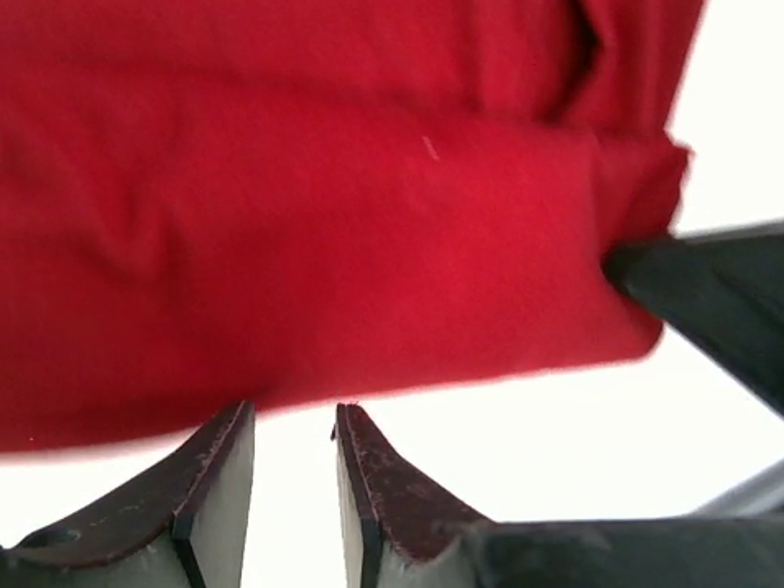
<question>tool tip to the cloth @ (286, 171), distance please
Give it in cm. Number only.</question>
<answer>5.8</answer>
